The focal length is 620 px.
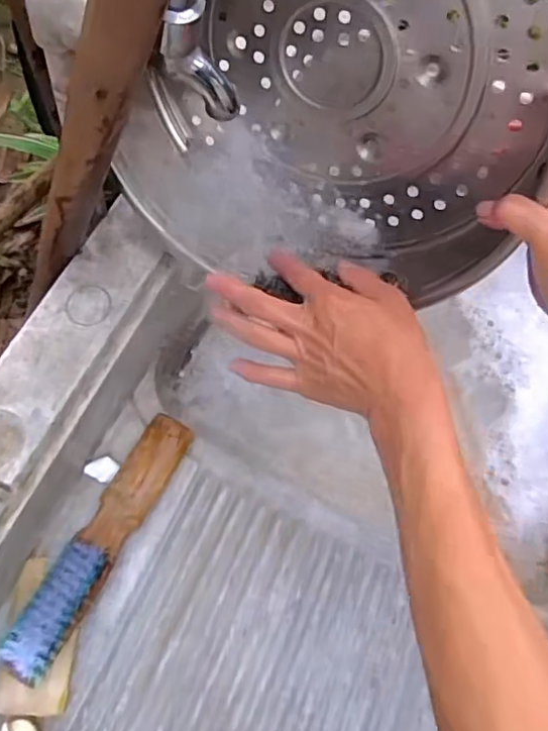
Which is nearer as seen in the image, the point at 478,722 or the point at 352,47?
the point at 478,722

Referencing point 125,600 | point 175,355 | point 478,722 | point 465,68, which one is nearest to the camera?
point 478,722

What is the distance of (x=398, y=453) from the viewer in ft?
1.224

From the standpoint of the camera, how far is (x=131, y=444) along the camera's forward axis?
0.592 m

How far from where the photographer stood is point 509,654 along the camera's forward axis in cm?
30.2

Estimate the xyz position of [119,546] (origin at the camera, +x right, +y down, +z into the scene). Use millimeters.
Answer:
(-125, 138, 543)

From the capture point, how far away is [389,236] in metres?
0.528

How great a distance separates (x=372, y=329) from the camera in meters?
0.412

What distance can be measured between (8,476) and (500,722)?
0.354 metres

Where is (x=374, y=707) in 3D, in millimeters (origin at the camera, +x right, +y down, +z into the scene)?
(72, 235, 508)

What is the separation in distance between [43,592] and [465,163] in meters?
0.458

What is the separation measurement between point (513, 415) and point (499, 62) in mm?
423

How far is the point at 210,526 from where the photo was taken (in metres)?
0.567

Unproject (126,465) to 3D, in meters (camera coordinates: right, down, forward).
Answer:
(-0.128, 0.080, 0.569)

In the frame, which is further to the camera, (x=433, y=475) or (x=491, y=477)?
(x=491, y=477)

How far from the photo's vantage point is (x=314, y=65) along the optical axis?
45.6 centimetres

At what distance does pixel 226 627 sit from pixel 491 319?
44.3cm

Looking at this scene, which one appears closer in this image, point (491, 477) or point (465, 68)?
point (465, 68)

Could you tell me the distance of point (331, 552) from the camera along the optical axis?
0.554 m

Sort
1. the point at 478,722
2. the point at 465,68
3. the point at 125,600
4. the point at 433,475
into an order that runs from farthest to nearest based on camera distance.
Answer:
1. the point at 125,600
2. the point at 465,68
3. the point at 433,475
4. the point at 478,722

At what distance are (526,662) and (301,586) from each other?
266mm

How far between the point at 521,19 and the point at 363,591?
1.456ft

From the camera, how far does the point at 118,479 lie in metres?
0.563
